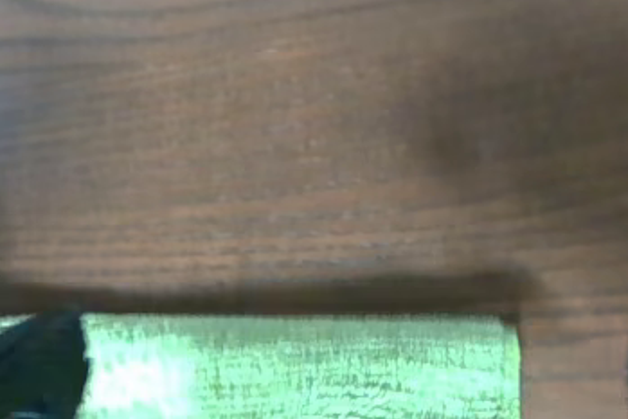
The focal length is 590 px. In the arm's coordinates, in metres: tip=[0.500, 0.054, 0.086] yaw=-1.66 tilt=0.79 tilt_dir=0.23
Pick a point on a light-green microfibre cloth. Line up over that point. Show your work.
Light-green microfibre cloth: pixel (357, 389)
Spot straight below the gripper: (439, 346)
Gap right in the picture ≈ -0.024 m
Gap up in the picture ≈ -0.012 m
Picture right, in the arm's axes = (cos(yaw), sin(yaw)) = (cos(-1.66), sin(-1.66)) = (-0.089, -0.996)
Picture up, in the arm's axes = (-sin(yaw), cos(yaw)) = (0.996, -0.089)
Move = gap right · picture right + gap up · picture up = -0.024 · (-0.089, -0.996) + (-0.012) · (0.996, -0.089) = (-0.010, 0.025) m
New position = tip + move = (0.500, 0.054) + (-0.010, 0.025) = (0.490, 0.079) m
Distance to move = √((-0.010)² + 0.025²) = 0.027 m
Lined up already (within 0.02 m)? 0.027 ≥ 0.02, so no
